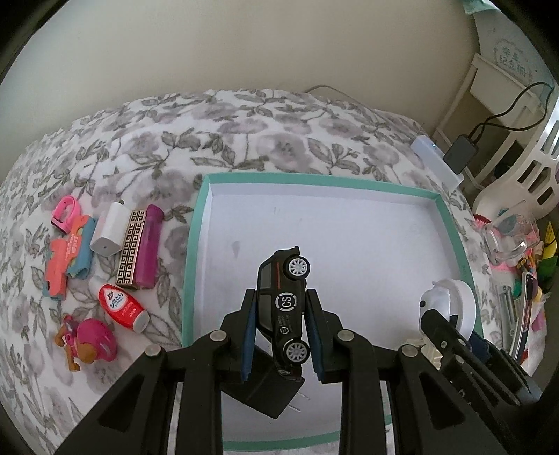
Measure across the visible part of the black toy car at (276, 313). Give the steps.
Actual span ≈ 2.3 cm
Endpoints: (257, 313), (303, 313)
Span in the image = 303 - 257 = 46 px
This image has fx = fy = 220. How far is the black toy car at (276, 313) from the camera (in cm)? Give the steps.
Depth = focal length × actual span / span in the image = 220 × 2.3 / 46 = 11.0 cm
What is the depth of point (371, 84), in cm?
35.5
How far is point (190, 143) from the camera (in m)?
0.255
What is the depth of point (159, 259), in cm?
18.2
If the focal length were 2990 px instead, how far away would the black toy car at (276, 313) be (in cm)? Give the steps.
Depth = focal length × actual span / span in the image = 2990 × 2.3 / 46 = 149.5 cm
